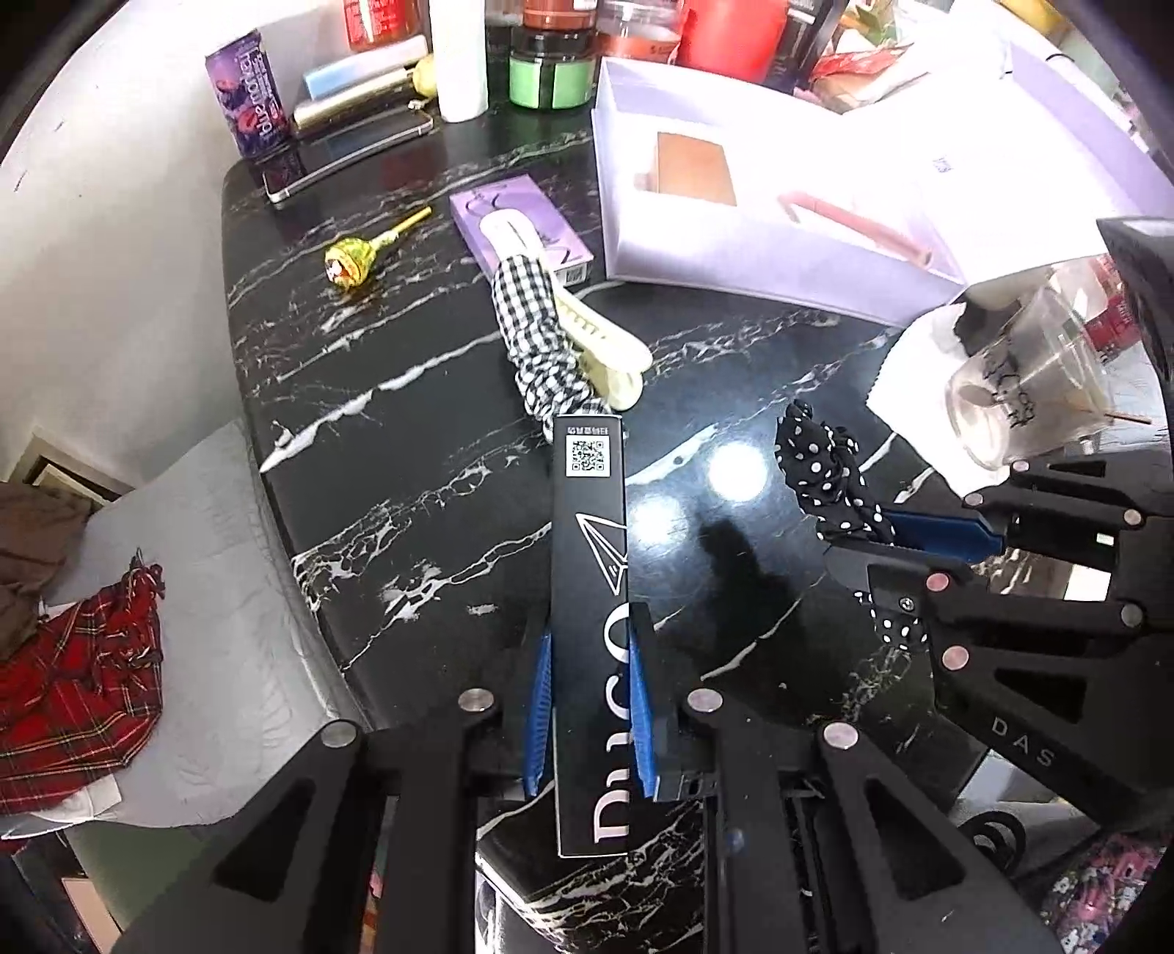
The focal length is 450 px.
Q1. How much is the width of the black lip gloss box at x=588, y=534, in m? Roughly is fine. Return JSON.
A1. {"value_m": 0.02}

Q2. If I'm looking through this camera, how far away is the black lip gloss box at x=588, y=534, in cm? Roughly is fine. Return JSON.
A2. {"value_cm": 11}

